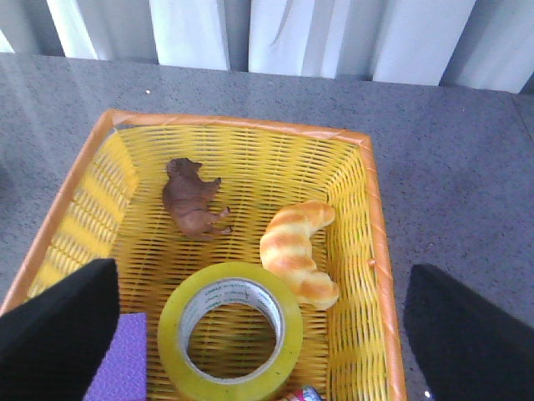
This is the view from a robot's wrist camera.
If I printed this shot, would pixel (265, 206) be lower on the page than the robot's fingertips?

Nope.

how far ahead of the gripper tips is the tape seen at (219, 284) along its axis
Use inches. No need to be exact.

About 8 inches, forward only.

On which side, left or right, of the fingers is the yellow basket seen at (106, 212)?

left

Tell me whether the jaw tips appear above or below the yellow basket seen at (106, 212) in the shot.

In the shot, the jaw tips are below the yellow basket seen at (106, 212).

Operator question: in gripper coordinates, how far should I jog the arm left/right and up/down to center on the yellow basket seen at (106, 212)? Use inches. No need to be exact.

The gripper should go 6 inches to the left and 4 inches down.

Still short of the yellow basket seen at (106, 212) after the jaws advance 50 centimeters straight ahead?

Nope

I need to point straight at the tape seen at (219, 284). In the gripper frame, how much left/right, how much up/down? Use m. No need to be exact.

To line the gripper up with the tape seen at (219, 284) in its own frame, it should move 0.04 meters to the left and 0.12 meters down.

